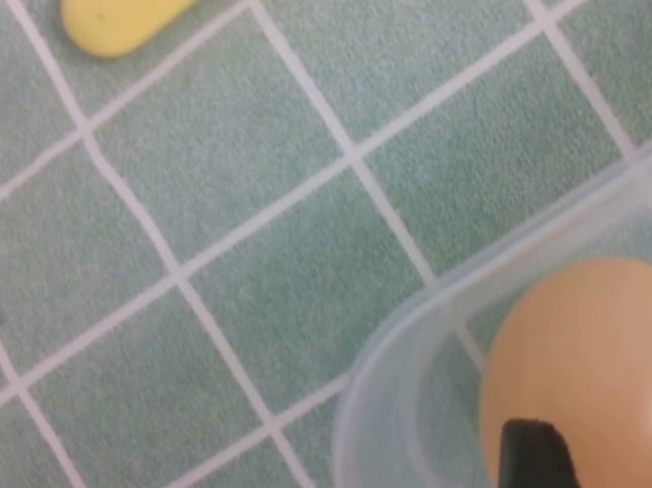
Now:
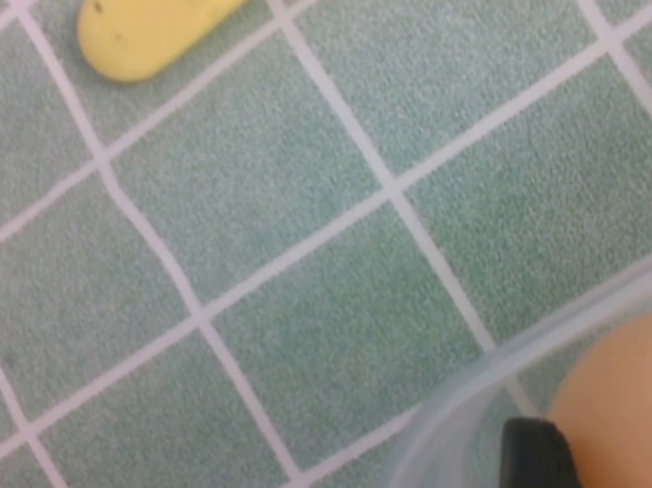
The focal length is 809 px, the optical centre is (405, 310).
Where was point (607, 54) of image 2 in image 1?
[542, 33]
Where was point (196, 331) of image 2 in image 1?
[175, 288]
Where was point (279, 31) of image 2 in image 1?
[248, 10]
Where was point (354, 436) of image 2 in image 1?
[320, 381]
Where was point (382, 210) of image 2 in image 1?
[344, 175]
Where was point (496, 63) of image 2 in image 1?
[445, 41]
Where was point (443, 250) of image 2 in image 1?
[399, 211]
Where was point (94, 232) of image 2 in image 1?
[77, 198]
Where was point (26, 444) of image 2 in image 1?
[16, 397]
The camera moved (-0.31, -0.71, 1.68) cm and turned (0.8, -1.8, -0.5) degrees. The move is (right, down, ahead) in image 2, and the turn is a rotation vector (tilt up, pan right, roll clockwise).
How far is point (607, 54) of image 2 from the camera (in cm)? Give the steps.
In image 1: (542, 33)
Lens distortion: small
Corrected for the turn = (542, 33) rotated by (-0.8, 1.8, 0.5) degrees = (570, 45)
Shift in x = 570 − 607 = -37 px
Pixels from centre = 570 − 405 = 165 px
Depth = (focal length × move right − pixels from centre × move ahead) ÷ shift = (809 × (-0.31) − 165 × 1.68) ÷ (-37) = (-250.79 − 277.2) ÷ (-37) = -527.99 ÷ (-37) = 14.3 cm
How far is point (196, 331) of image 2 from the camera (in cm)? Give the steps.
In image 1: (175, 288)
Lens distortion: small
Corrected for the turn = (175, 288) rotated by (-0.8, 1.8, 0.5) degrees = (202, 298)
Shift in y = 298 − 331 = -33 px
Pixels from centre = 298 − 310 = -12 px
Depth = (focal length × move down − pixels from centre × move ahead) ÷ shift = (809 × (-0.71) − (-12) × 1.68) ÷ (-33) = (-574.39 − (-20.16)) ÷ (-33) = -554.23 ÷ (-33) = 16.8 cm
